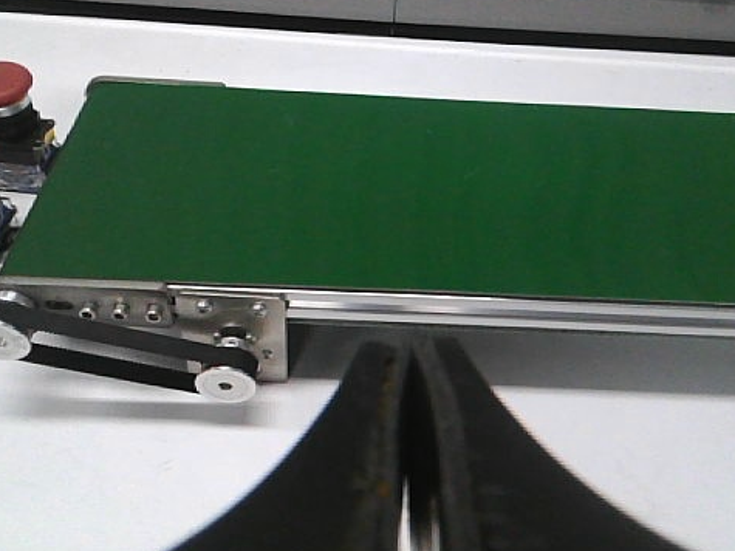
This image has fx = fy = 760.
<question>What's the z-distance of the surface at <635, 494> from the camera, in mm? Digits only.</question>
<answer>360</answer>
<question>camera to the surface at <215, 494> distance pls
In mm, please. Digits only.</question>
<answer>357</answer>
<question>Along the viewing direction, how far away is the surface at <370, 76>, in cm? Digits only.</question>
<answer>57.2</answer>
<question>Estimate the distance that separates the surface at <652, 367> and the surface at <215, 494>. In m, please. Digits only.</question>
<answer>0.231</answer>
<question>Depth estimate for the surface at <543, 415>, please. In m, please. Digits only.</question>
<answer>0.387</answer>
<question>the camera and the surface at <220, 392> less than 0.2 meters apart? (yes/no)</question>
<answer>no</answer>
